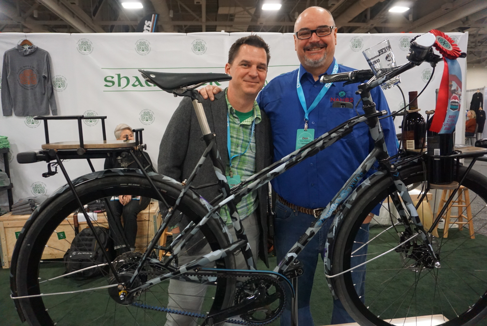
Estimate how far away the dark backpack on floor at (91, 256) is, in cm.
160.0
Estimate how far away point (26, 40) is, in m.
3.092
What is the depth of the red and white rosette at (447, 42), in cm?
89.8
